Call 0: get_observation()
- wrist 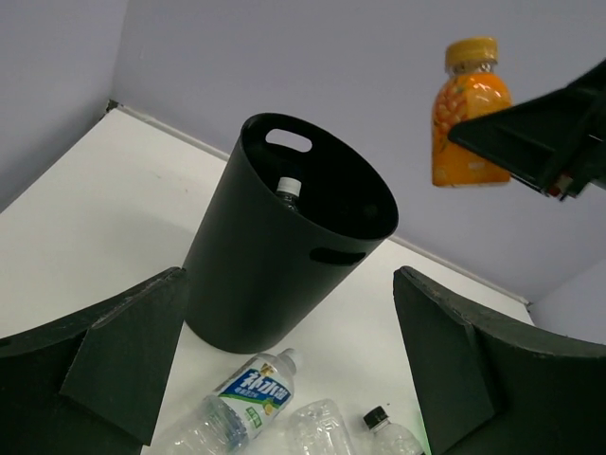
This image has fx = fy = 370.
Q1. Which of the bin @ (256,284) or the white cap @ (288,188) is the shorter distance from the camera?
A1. The bin

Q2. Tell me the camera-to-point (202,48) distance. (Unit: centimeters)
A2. 65.2 cm

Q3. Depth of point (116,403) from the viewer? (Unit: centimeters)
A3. 9.4 cm

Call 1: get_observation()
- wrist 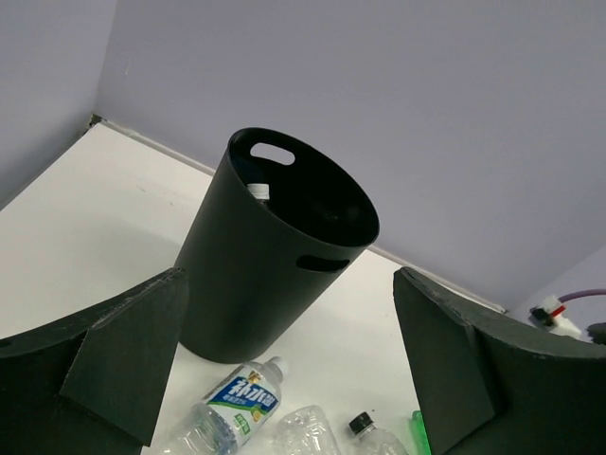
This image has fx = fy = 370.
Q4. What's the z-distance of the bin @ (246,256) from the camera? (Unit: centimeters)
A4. 36.5 cm

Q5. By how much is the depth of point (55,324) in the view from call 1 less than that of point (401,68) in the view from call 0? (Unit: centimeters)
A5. 57.0 cm

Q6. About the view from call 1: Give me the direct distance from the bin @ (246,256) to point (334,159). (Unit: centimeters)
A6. 47.2 cm

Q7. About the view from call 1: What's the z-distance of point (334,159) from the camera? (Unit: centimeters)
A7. 78.6 cm

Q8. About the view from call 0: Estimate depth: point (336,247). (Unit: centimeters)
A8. 34.1 cm

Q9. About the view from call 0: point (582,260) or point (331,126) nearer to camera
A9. Point (331,126)

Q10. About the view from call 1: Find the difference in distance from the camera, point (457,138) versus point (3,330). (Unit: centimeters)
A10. 37.4 cm

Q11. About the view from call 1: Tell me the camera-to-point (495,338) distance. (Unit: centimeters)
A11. 7.5 cm

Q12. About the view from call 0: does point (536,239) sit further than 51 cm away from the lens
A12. Yes

